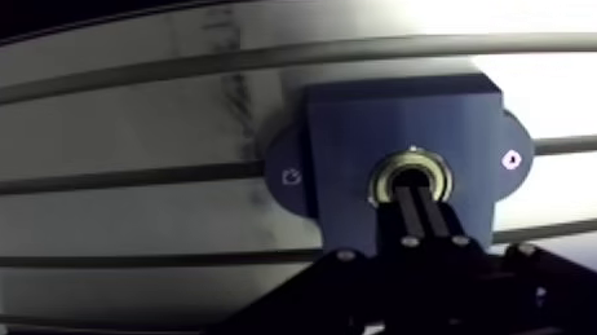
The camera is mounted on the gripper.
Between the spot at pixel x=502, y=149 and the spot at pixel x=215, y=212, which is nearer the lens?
spot at pixel x=502, y=149
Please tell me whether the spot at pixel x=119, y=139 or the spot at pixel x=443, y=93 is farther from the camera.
spot at pixel x=119, y=139
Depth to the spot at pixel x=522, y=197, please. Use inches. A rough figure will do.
9
